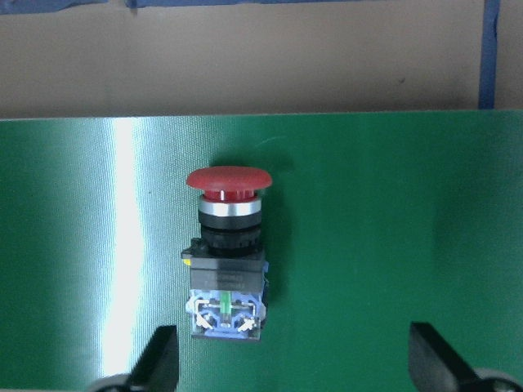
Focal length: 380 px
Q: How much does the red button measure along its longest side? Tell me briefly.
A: That's around 4.0 cm.
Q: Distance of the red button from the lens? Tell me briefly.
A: Estimated at 17.3 cm.
